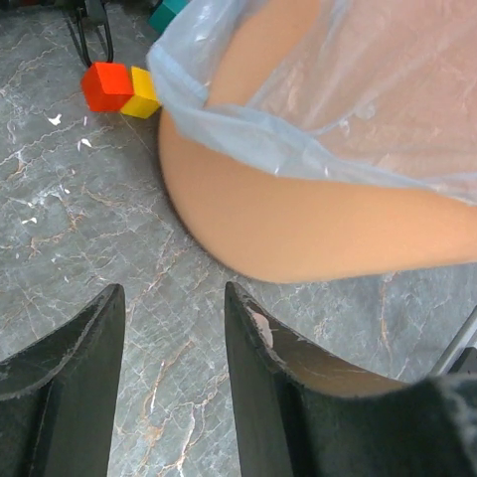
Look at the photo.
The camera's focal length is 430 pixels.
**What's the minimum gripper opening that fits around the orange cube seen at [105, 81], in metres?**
0.037 m

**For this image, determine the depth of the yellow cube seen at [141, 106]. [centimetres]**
32.3 cm

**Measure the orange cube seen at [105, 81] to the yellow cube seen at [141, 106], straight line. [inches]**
1.4 in

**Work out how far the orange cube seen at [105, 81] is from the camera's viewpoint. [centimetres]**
29.9 cm

